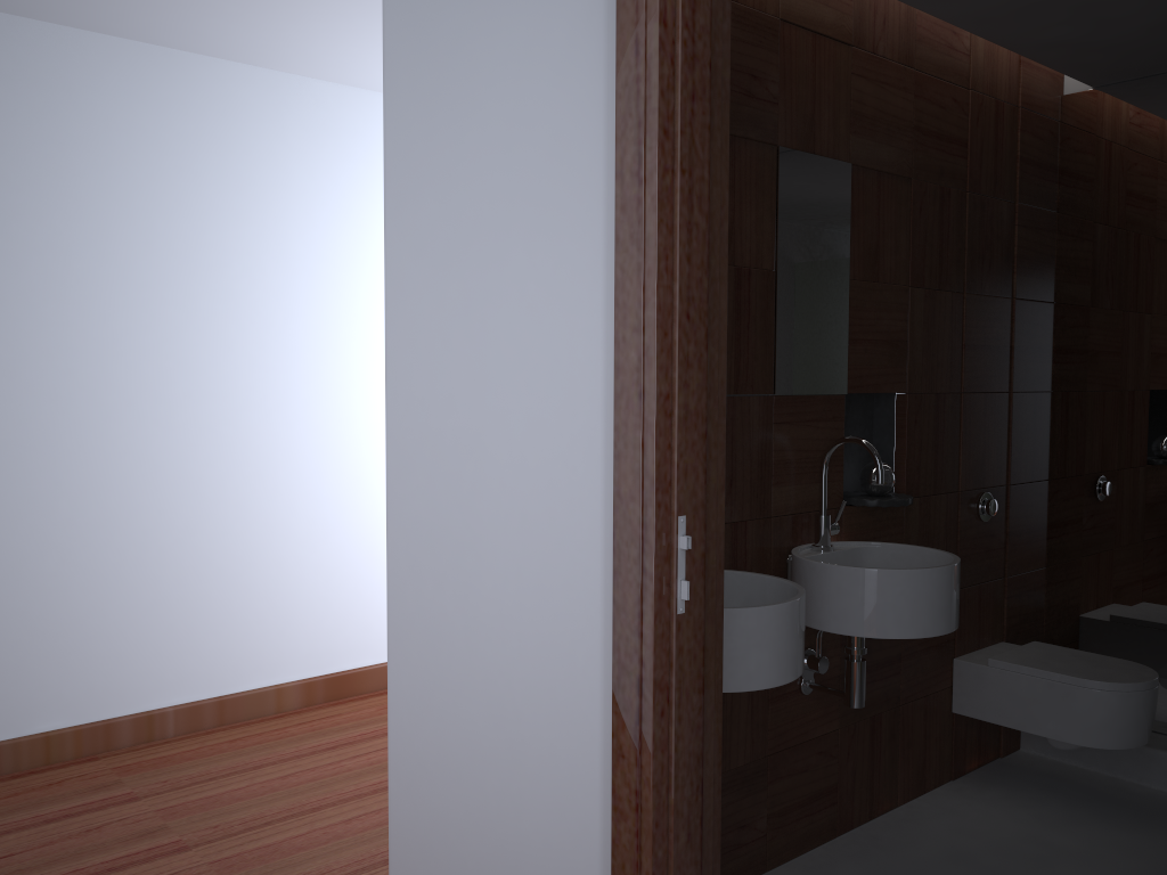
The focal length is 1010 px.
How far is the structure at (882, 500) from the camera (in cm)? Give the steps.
Opposite edges: (844, 500), (911, 500)
True span ≈ 19.6 cm
Span in pixels = 911 - 844 = 67 px
Distance = focal length × true span / span in pixels = 1010 × 19.6 / 67 = 295.5 cm
